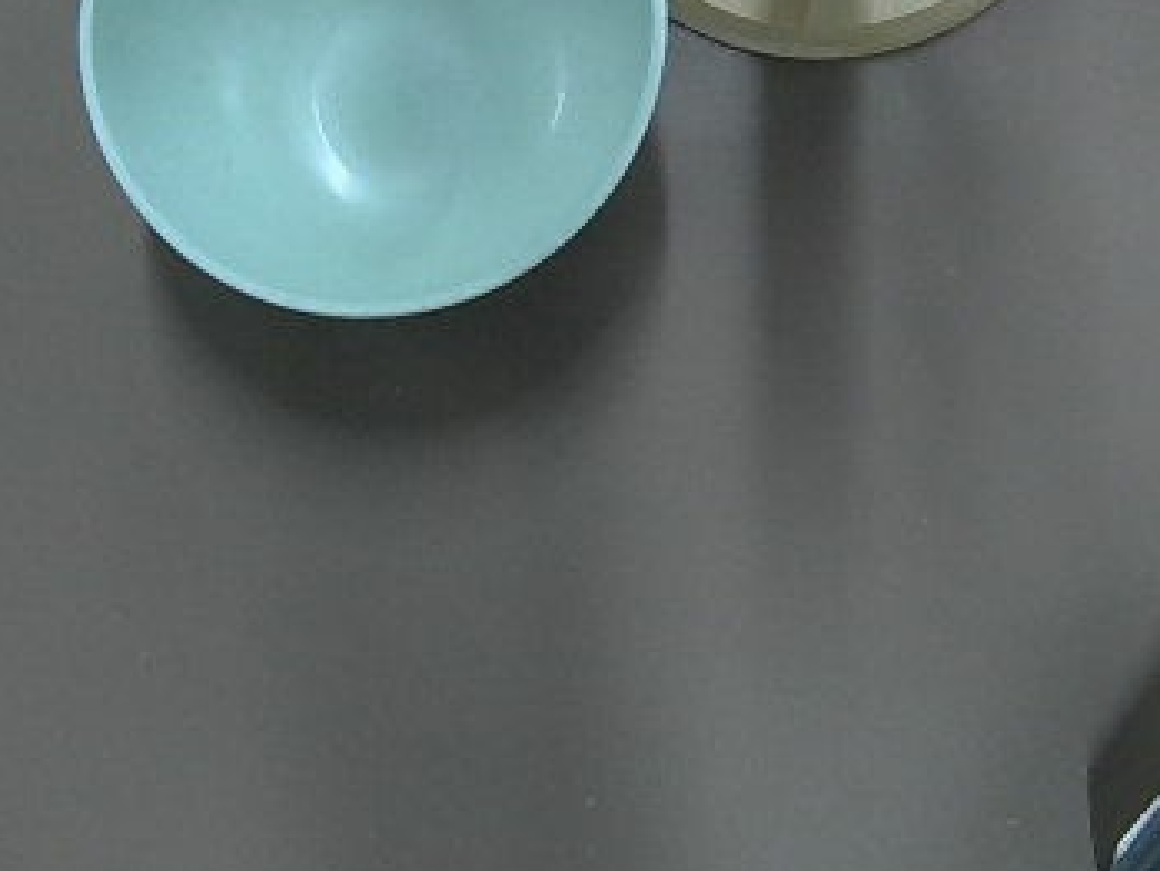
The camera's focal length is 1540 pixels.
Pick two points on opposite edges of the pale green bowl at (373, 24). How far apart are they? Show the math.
Physical size ~ 13.4 cm
Edges: (81, 31), (666, 31)
Size in pixels = 666 - 81 = 585 px
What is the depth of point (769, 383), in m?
0.398
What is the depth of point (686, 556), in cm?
39.4
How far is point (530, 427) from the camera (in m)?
0.399
